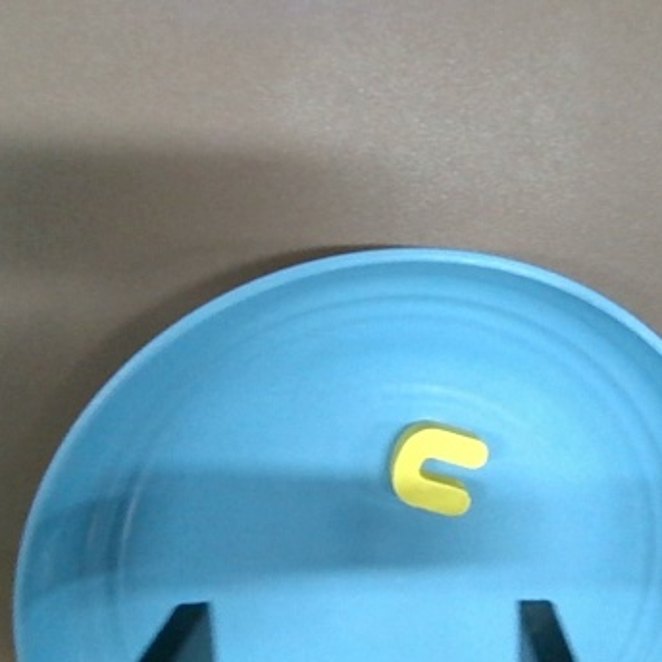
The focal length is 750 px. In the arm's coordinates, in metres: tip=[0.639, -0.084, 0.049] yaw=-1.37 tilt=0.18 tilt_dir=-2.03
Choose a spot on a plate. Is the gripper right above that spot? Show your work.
Plate: at (179, 470)
Spot straight below the gripper: (350, 532)
Offset right in the picture ~ -0.044 m
Offset up in the picture ~ 0.022 m
Picture right, in the arm's axes = (cos(yaw), sin(yaw)) = (cos(-1.37), sin(-1.37)) = (0.199, -0.980)
Picture up, in the arm's axes = (-sin(yaw), cos(yaw)) = (0.980, 0.199)
Move = offset right * picture right + offset up * picture up = -0.044 * (0.199, -0.980) + 0.022 * (0.980, 0.199) = (0.013, 0.047) m
Goal = tip + move = (0.639, -0.084) + (0.013, 0.047) = (0.652, -0.037) m
Distance to move = sqrt(0.013**2 + 0.047**2) = 0.049 m
Lined up (within 0.02 m)? 0.049 >= 0.02, so no
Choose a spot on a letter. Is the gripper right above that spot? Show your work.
Letter: at (408, 466)
Spot straight below the gripper: (350, 532)
Offset right in the picture ~ 0.016 m
Offset up in the picture ~ 0.021 m
Picture right, in the arm's axes = (cos(yaw), sin(yaw)) = (cos(-1.37), sin(-1.37)) = (0.199, -0.980)
Picture up, in the arm's axes = (-sin(yaw), cos(yaw)) = (0.980, 0.199)
Move = offset right * picture right + offset up * picture up = 0.016 * (0.199, -0.980) + 0.021 * (0.980, 0.199) = (0.024, -0.012) m
Goal = tip + move = (0.639, -0.084) + (0.024, -0.012) = (0.663, -0.096) m
Distance to move = sqrt(0.024**2 + (-0.012)**2) = 0.027 m
Lined up (within 0.02 m)? 0.027 >= 0.02, so no
